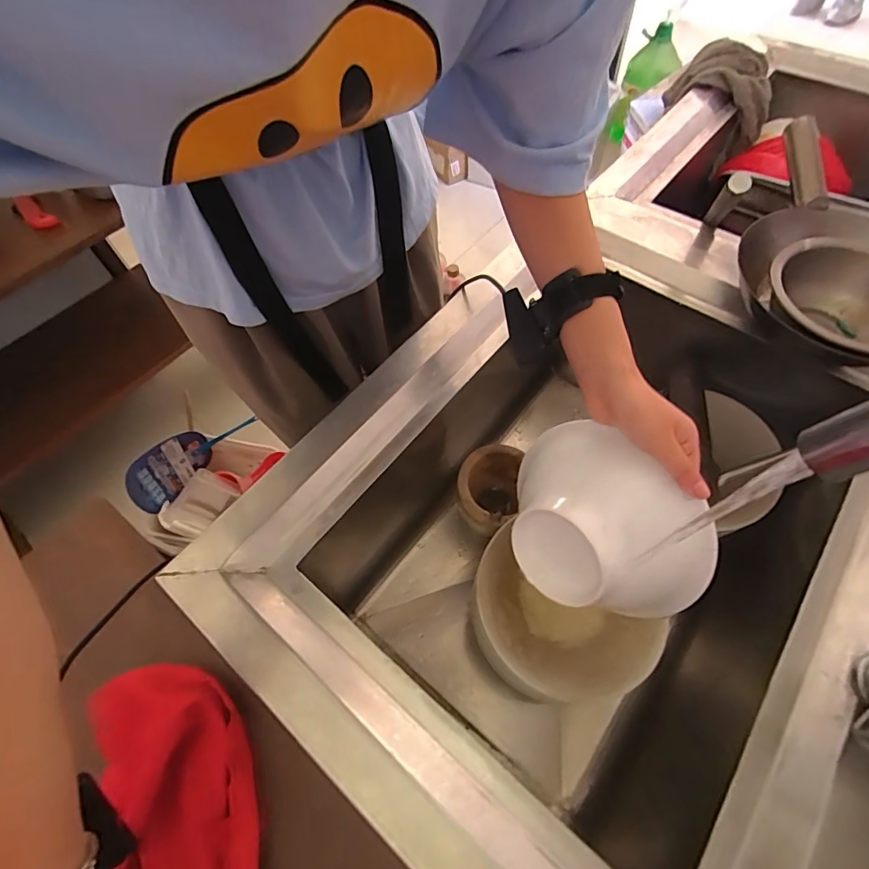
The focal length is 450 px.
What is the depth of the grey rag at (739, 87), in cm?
86.3
